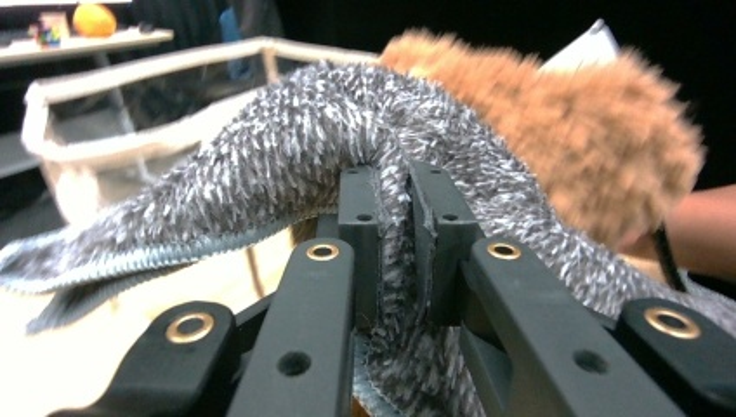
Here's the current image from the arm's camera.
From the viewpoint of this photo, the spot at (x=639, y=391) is 47 mm away.
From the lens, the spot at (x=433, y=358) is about 94 mm away.
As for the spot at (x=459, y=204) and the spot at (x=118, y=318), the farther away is the spot at (x=118, y=318).
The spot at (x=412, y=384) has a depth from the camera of 94 mm.
